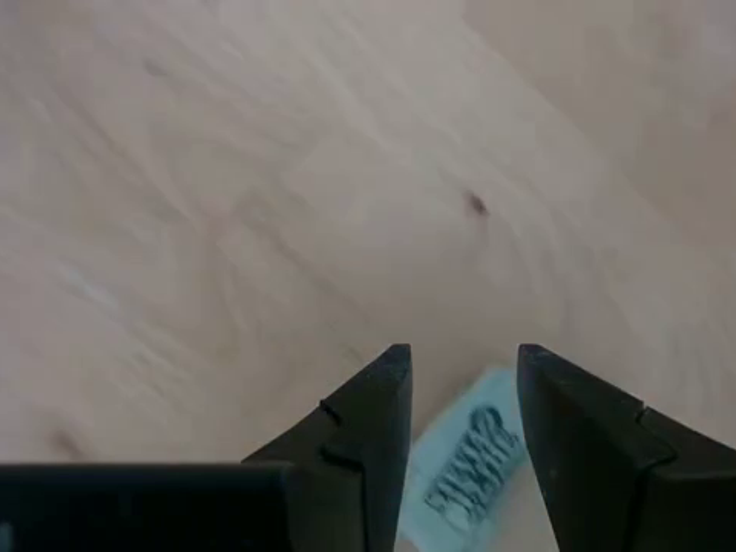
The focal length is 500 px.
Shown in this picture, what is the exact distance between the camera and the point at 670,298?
0.131 m

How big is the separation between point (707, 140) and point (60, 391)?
0.196 metres

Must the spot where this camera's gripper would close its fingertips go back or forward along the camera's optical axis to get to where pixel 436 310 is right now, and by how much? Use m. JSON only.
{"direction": "forward", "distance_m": 0.030}

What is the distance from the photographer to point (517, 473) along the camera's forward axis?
0.442 ft

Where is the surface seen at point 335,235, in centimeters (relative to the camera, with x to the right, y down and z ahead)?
(-0.9, -1.1, 14.0)

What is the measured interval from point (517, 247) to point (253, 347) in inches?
3.11

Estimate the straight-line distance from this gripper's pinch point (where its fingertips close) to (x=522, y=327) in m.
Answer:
0.035

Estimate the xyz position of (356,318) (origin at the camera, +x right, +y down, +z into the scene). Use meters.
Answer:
(-0.003, 0.012, 0.140)

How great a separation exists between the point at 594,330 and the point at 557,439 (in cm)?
6.3

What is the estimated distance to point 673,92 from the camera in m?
0.131

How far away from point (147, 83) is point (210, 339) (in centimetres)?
7.5

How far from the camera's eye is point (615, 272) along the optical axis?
132 mm

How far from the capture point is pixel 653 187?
13.2cm

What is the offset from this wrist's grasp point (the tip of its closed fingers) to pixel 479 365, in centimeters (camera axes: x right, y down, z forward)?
(1.0, 0.6, 2.8)

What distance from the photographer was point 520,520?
134mm

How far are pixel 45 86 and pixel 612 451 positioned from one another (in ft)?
0.555

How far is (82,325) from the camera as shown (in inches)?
5.80

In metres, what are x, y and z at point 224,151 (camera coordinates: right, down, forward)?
(-0.040, -0.035, 0.144)

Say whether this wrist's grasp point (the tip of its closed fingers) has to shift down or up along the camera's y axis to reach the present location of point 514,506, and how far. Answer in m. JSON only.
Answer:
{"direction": "down", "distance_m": 0.046}

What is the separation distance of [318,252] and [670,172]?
0.334 ft

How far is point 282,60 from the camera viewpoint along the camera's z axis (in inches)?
5.61

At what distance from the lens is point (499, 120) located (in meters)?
0.136
